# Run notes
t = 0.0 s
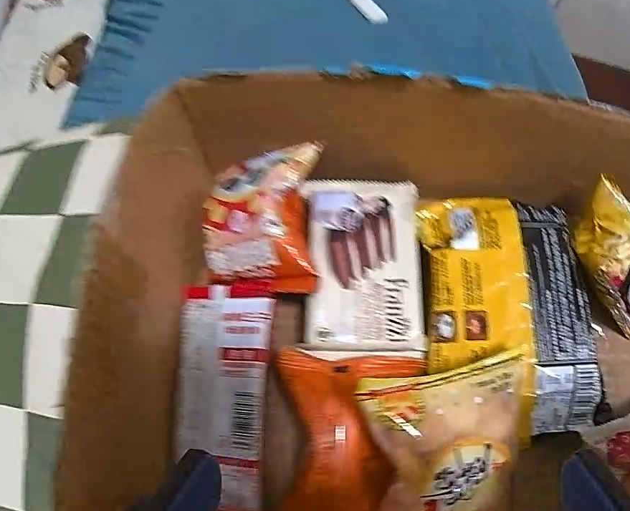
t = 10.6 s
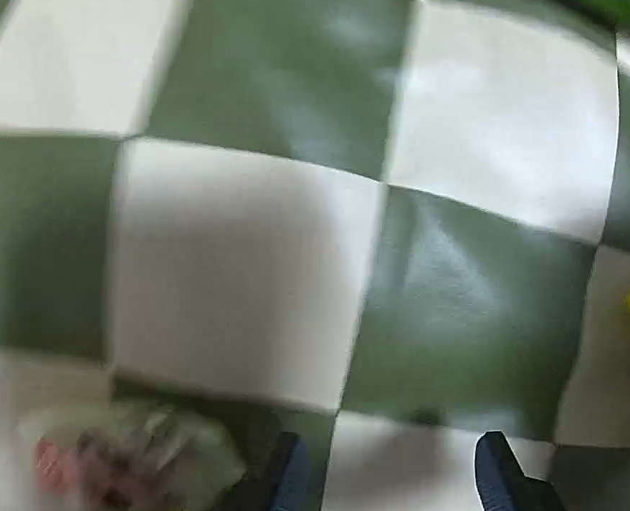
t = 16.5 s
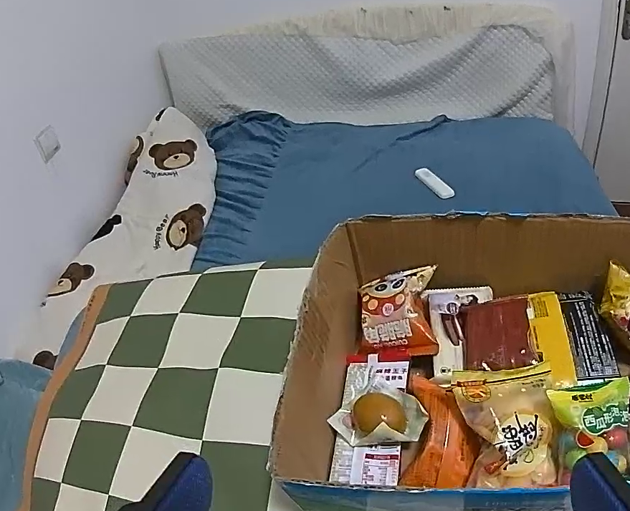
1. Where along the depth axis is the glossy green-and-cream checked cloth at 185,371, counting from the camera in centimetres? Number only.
42.1
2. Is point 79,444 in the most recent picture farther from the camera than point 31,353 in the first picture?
Yes.
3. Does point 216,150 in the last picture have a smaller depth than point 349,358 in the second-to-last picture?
No.
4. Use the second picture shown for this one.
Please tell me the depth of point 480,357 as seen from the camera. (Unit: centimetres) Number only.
12.2
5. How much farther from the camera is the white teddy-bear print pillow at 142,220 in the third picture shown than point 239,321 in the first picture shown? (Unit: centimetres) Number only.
98.3
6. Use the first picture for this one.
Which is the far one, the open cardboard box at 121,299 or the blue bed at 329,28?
blue bed
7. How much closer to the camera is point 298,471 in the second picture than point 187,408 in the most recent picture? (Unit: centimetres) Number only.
28.6
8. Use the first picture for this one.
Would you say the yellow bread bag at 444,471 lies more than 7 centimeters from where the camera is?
Yes.
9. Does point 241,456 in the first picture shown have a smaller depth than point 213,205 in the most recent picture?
Yes.
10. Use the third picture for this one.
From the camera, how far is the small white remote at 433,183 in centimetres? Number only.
122.4
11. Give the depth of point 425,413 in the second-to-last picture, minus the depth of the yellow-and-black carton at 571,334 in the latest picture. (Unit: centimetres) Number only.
-19.3
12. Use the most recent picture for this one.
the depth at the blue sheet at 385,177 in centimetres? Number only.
128.3
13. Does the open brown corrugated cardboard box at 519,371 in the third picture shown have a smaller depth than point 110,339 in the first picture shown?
No.
